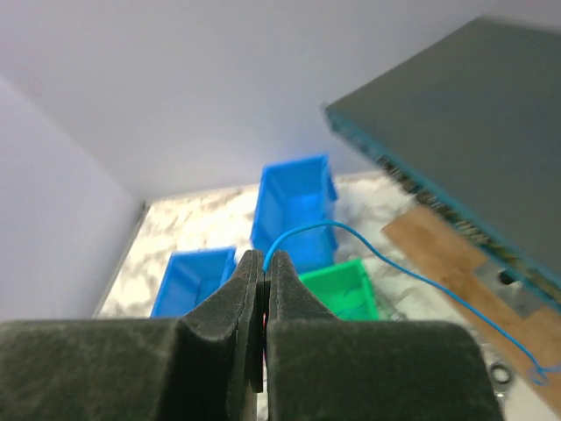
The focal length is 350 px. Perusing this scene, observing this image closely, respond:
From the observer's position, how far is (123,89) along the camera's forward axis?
758 mm

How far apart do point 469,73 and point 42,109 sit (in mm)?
926

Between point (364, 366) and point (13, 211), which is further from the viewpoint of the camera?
point (13, 211)

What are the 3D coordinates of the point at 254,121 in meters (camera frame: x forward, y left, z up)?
(0.769, 0.063, 0.203)

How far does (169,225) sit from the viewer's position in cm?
96.1

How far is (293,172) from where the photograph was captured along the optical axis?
2.568 ft

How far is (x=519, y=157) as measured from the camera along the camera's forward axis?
33.3cm

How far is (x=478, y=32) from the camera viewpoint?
1.656 feet

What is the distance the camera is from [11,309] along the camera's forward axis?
0.729 m

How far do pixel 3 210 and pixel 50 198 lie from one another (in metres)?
0.109

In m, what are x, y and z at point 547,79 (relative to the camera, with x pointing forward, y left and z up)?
(0.388, -0.302, 0.152)

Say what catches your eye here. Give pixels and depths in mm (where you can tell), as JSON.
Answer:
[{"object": "single blue cable", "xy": [325, 225]}, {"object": "wooden board", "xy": [429, 232], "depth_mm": 653}]

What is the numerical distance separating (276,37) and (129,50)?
0.993 ft

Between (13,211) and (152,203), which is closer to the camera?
(13,211)

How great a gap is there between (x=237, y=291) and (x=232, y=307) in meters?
0.011

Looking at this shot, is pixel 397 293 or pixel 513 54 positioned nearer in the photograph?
pixel 513 54

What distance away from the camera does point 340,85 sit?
66.4cm

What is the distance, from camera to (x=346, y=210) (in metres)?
0.773
